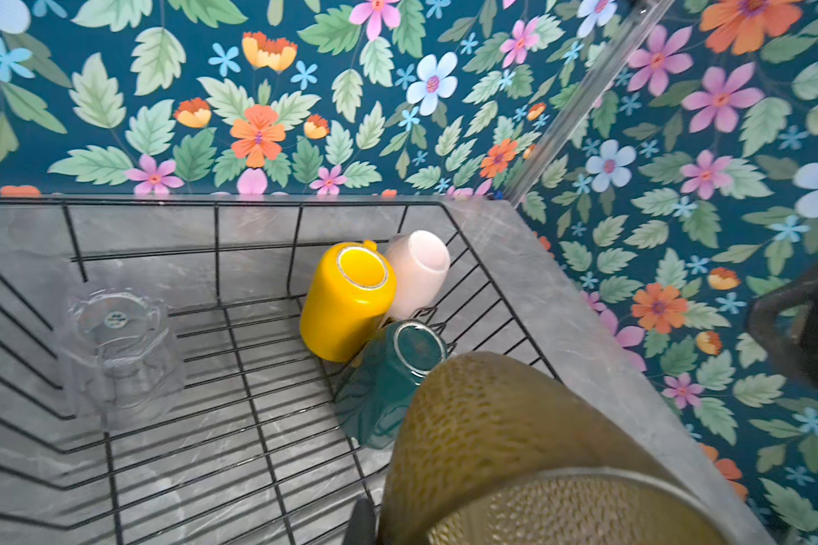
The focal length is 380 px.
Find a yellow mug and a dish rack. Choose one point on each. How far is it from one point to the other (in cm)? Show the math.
Yellow mug: pixel (352, 289), depth: about 34.1 cm
Dish rack: pixel (172, 527), depth: about 29.4 cm
Gap across the image: about 22.0 cm
Depth gap = 34.1 - 29.4 = 4.7 cm
Straight-line distance = sqrt(gap across the image^2 + depth gap^2) = sqrt(22.0^2 + 4.7^2) = 22.5 cm
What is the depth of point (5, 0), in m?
0.315
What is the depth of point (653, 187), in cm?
67.3
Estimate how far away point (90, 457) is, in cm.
30.1
